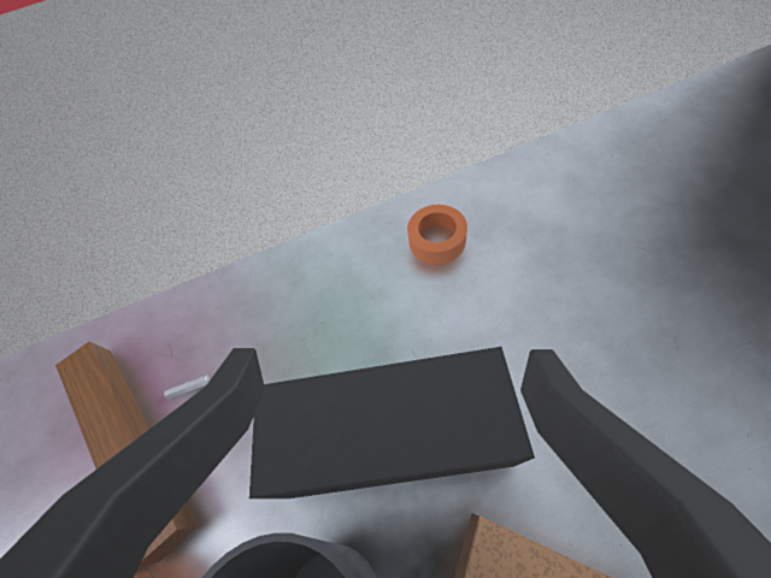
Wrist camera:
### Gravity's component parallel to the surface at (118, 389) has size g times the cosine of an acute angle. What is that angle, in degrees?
1 deg

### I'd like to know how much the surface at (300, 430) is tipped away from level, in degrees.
0 deg

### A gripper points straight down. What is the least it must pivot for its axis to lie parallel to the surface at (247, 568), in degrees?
8 deg

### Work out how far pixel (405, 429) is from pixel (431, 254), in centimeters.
15.0 centimeters

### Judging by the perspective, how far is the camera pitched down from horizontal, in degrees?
60 deg

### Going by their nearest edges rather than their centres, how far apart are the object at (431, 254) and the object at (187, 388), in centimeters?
19.2 centimeters

